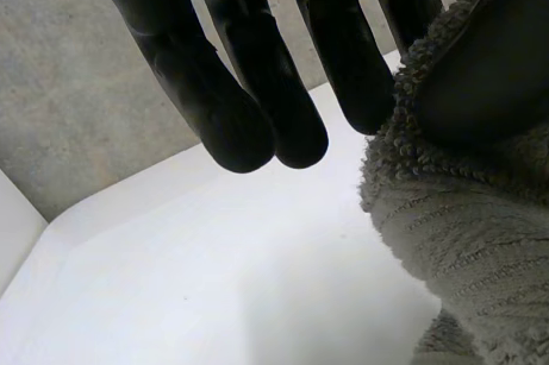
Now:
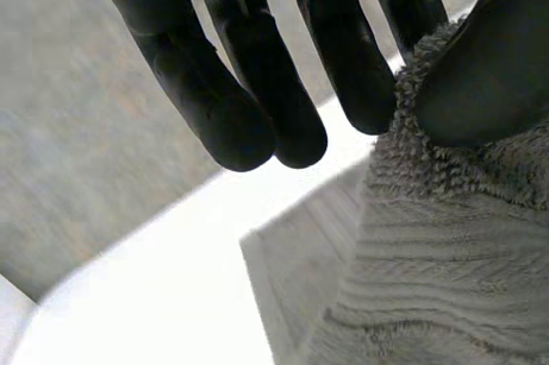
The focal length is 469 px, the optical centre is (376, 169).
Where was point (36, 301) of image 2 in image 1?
[48, 220]
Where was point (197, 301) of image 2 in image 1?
[220, 244]
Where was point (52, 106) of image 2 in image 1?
[89, 19]
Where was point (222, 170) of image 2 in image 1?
hidden
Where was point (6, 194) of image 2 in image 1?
[31, 104]
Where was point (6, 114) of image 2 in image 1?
[41, 20]
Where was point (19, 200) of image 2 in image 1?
[43, 113]
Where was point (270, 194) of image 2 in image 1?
hidden
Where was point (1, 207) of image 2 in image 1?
[25, 117]
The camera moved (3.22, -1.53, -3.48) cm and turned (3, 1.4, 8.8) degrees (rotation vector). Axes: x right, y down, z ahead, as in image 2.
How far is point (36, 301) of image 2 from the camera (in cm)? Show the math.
Same point in image 1: (48, 220)
Lens distortion: small
With the camera's turn undone = (48, 220) rotated by (-3, -1.4, -8.8) degrees = (41, 298)
Shift in x = 41 - 36 = 5 px, too small to triangulate
Depth by eye ≈ 61.3 cm
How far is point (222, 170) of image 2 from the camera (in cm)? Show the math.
Same point in image 1: hidden, so can't triangulate
Depth by eye ≈ 67.8 cm
